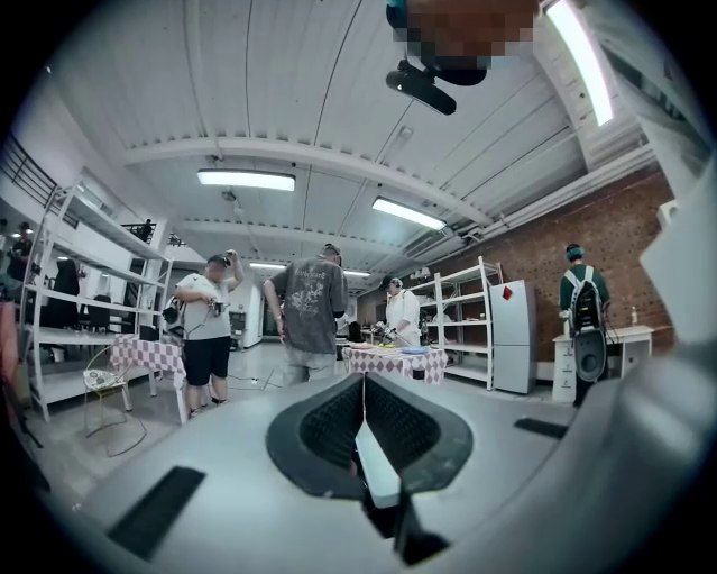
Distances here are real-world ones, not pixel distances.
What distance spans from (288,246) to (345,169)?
2810 mm

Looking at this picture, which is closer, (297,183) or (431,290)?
(297,183)

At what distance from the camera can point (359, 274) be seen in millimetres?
5001

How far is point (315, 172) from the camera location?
195.0 centimetres

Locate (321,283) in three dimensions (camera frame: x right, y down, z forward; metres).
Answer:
(-0.241, -0.022, 1.080)

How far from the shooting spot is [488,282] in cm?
250.2

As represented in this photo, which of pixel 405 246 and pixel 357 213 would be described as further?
pixel 405 246

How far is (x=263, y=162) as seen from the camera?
1671mm

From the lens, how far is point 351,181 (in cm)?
214.0

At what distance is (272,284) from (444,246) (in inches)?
142.27

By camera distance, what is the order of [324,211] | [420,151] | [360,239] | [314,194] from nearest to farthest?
[420,151] → [314,194] → [324,211] → [360,239]

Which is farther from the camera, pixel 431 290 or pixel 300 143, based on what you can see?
pixel 431 290

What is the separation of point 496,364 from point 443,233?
2556mm

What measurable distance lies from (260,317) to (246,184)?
5.913 meters

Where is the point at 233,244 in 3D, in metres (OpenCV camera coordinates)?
(-3.086, -1.060, 3.579)

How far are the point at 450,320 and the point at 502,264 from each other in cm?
156.0

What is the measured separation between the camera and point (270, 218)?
2865mm

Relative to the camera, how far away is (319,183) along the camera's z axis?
2.150m

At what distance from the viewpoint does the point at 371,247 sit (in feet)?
12.891

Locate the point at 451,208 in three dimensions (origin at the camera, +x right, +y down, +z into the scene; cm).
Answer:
(146.0, -124.3, 231.1)

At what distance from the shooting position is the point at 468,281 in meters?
3.336

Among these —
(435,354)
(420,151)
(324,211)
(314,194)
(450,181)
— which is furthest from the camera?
(324,211)

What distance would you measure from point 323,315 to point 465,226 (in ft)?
11.086
